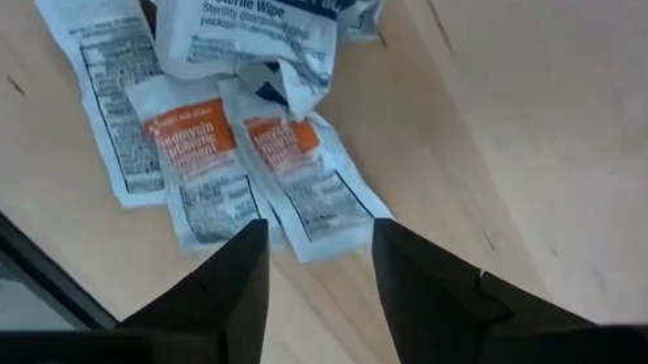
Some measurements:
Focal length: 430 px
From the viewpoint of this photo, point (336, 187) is 4.3in away.
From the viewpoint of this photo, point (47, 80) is 4.2in away.
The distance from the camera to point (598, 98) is 4.1in.
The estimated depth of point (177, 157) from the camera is 4.2in.
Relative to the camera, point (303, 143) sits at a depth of 4.0in.
